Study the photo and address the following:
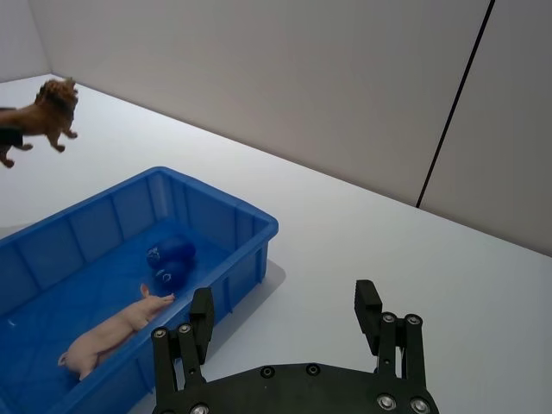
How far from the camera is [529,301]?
35.2 centimetres

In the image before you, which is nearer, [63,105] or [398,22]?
[63,105]

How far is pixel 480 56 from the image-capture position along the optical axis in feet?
1.195

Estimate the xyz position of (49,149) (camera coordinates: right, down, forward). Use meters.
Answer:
(-0.382, -0.098, 0.571)

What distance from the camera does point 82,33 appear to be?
2.511 ft

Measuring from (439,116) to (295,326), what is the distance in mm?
306

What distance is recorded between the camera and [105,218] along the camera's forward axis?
35.5 cm

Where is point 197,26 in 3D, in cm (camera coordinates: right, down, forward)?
(-13.1, -30.6, 57.0)

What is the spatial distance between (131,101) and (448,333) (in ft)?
2.483

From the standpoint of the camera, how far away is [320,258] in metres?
0.391

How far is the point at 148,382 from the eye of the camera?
25.2cm

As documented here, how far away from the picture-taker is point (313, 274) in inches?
14.54

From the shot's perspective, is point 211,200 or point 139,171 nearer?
point 211,200

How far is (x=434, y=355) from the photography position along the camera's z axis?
0.978 ft

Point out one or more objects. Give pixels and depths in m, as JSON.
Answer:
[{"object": "box", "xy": [246, 250], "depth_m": 0.295}, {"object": "pink doll", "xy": [116, 329], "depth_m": 0.271}]

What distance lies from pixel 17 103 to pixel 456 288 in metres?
0.877

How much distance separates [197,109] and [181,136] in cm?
7.3

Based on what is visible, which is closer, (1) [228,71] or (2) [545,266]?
(2) [545,266]
